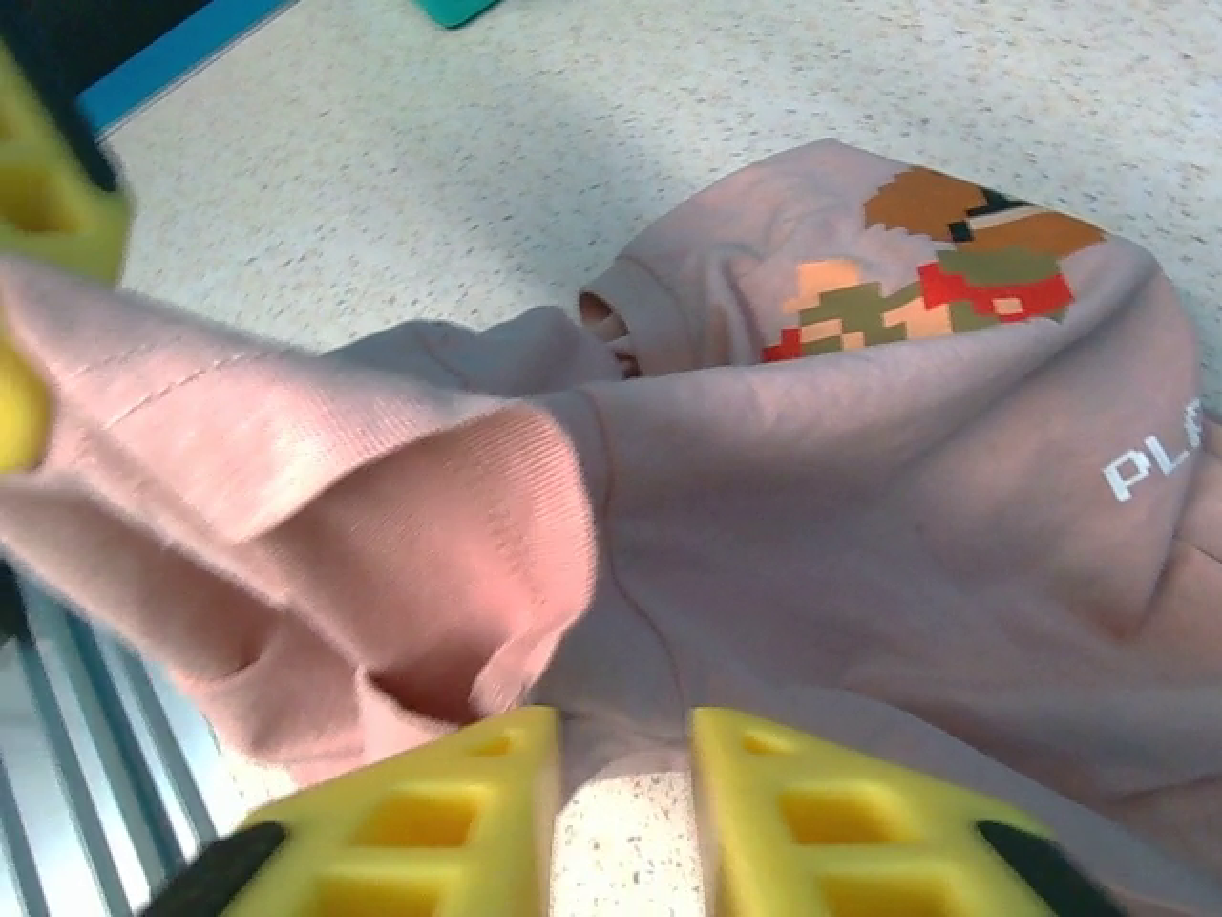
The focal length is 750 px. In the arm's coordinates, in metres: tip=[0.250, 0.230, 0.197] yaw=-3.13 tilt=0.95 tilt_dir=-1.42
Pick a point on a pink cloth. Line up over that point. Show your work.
Pink cloth: at (892, 511)
Spot straight below the gripper: (729, 813)
Error right in the image ≈ 0.057 m
Error up in the image ≈ 0.073 m
Image right, in the arm's axes = (cos(yaw), sin(yaw)) = (cos(-3.13), sin(-3.13)) = (-1.000, -0.012)
Image up, in the arm's axes = (-sin(yaw), cos(yaw)) = (0.012, -1.000)
Move = error right × image right + error up × image up = 0.057 × (-1.000, -0.012) + 0.073 × (0.012, -1.000) = (-0.056, -0.074) m
New position = tip + move = (0.250, 0.230) + (-0.056, -0.074) = (0.194, 0.156) m
Distance to move = √((-0.056)² + (-0.074)²) = 0.093 m
Lined up to begin with (within 0.02 m)? 0.093 ≥ 0.02, so no
